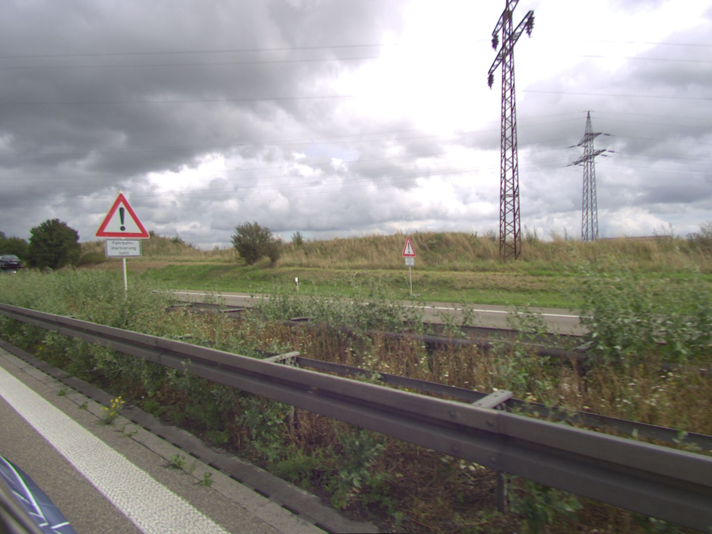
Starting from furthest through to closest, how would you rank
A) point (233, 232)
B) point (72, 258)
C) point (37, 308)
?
point (72, 258)
point (233, 232)
point (37, 308)

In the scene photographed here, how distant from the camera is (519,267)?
23.0 metres

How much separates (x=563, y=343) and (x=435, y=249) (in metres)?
27.3

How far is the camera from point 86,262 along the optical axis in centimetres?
7139

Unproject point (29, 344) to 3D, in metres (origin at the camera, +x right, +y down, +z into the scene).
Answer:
(-6.63, 1.53, 9.38)

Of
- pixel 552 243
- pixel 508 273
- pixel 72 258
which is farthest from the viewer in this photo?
pixel 72 258

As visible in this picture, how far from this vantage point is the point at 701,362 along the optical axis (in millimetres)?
3161

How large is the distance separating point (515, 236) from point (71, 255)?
71946 millimetres

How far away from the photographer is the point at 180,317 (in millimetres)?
9378

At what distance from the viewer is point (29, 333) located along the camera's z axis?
998cm

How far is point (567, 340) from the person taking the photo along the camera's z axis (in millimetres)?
4182

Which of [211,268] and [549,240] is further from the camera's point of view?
[211,268]

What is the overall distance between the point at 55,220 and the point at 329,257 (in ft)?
226

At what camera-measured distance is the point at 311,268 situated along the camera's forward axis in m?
32.5

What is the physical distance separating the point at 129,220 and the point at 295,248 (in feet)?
109

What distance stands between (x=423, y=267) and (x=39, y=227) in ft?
268

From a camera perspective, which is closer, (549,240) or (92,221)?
(92,221)

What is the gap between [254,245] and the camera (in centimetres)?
3622

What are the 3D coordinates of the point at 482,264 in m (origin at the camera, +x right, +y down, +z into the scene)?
(7.99, -0.19, 27.60)

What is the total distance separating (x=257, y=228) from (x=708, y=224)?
100 ft

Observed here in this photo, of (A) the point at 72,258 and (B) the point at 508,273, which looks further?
(A) the point at 72,258

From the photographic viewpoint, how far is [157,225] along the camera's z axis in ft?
35.7

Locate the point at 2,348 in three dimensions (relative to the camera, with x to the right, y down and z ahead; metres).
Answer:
(-7.24, 1.62, 9.49)
